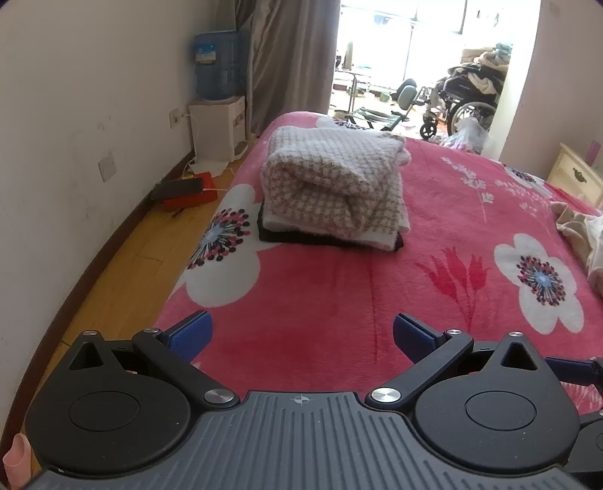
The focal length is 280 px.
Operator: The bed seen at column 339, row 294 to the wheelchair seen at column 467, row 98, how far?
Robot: Looks like 213.6 cm.
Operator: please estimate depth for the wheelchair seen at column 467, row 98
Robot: It's about 164.6 cm away.
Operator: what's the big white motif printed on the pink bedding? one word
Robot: Flower
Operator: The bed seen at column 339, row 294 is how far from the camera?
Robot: Around 34.2 cm.
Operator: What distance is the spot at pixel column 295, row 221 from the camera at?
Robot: Somewhere near 38.4 cm.
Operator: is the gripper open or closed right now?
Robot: The gripper is open.
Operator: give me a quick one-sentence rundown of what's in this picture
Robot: A gripper is over a bed with pink floral bedding and a folded beige-and-white knit on it, with a water dispenser by the left wall and a wheelchair in the bright area behind.
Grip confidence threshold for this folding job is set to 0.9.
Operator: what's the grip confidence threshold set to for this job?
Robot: It's set to 0.9
